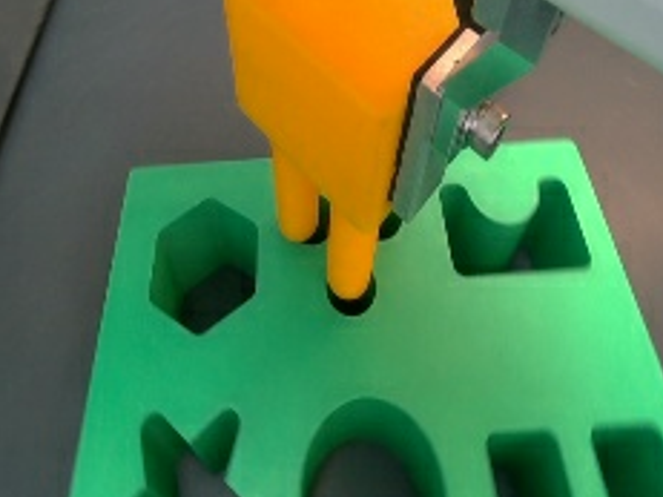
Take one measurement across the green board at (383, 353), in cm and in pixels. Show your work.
Actual size ~ 22.5 cm
Opposite edges: (99, 353), (652, 353)
Apparent size = 652 - 99 = 553 px
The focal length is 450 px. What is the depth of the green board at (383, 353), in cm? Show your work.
Depth = focal length * actual size / apparent size = 450 * 22.5 / 553 = 18.3 cm
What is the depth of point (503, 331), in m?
0.184
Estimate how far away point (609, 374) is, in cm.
17.4
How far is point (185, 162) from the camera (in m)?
0.295
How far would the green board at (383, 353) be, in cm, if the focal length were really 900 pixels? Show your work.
Depth = focal length * actual size / apparent size = 900 * 22.5 / 553 = 36.6 cm
